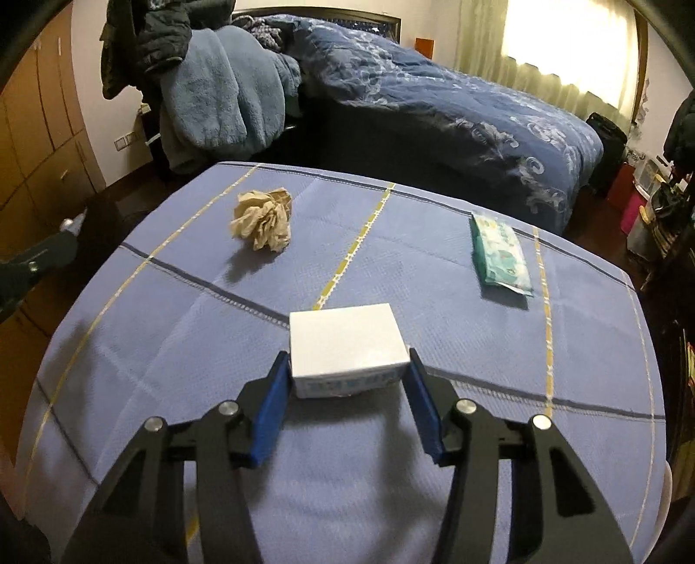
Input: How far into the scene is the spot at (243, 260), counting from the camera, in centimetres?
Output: About 18.3 centimetres from the camera.
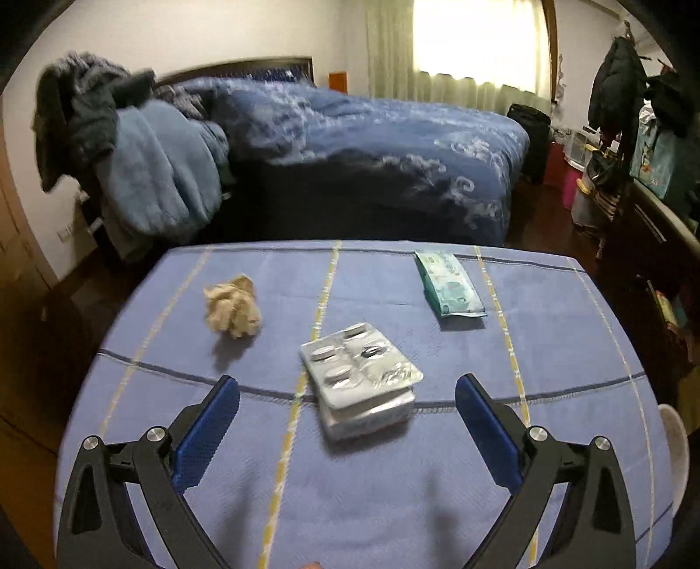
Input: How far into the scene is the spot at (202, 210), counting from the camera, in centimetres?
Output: About 50.4 centimetres from the camera.
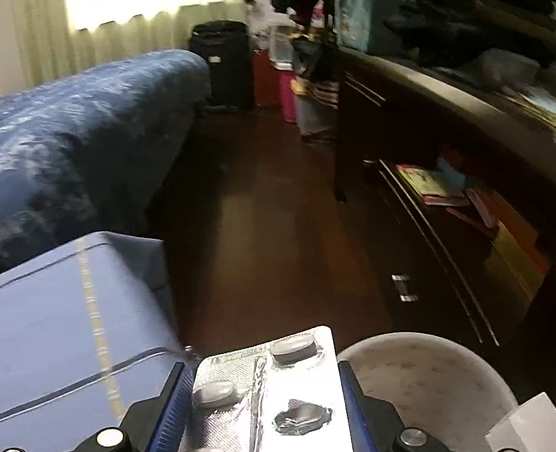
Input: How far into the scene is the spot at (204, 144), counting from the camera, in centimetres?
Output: About 207.0 centimetres from the camera.
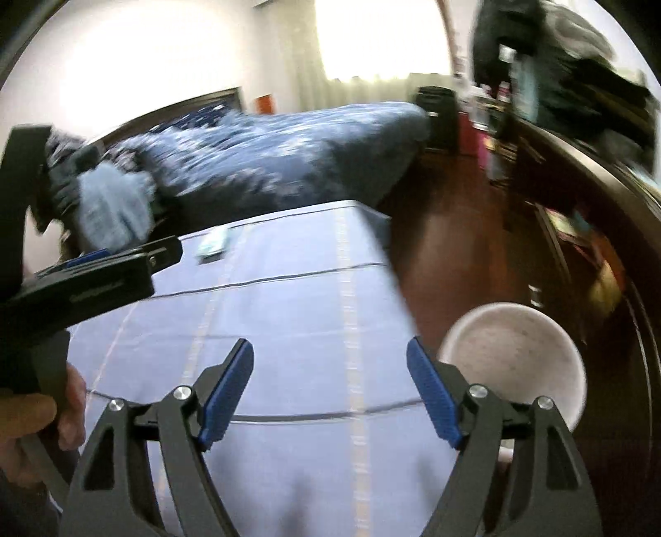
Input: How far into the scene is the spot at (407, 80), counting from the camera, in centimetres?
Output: About 213.7 centimetres from the camera.
